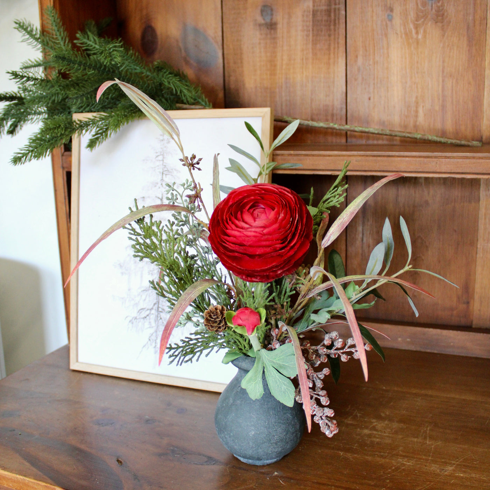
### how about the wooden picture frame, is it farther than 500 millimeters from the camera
Yes.

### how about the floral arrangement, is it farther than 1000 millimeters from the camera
No.

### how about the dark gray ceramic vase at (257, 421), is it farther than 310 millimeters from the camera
Yes.

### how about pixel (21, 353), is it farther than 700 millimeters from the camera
Yes.

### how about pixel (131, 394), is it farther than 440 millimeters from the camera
Yes.

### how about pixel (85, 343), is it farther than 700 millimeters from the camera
Yes.

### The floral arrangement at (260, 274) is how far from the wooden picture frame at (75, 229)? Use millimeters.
391

